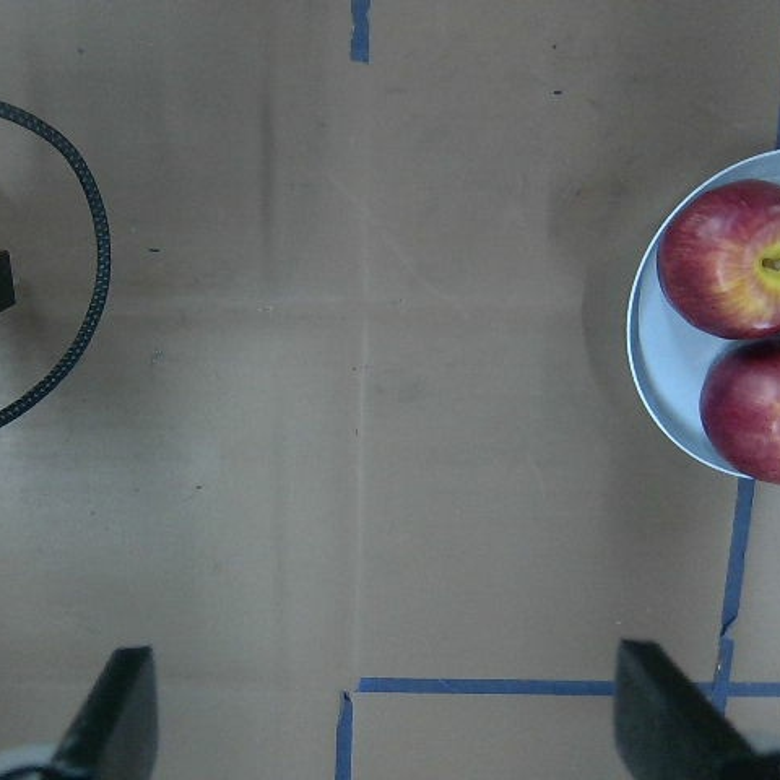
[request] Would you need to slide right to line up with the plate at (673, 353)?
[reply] yes
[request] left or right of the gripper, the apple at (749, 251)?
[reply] right
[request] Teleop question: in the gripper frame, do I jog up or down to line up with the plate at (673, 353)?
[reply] up
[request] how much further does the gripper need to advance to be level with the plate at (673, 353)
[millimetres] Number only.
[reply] 272
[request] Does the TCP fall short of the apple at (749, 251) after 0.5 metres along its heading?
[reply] no
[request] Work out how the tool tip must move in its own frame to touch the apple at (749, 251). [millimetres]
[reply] right 188, up 106 and forward 205
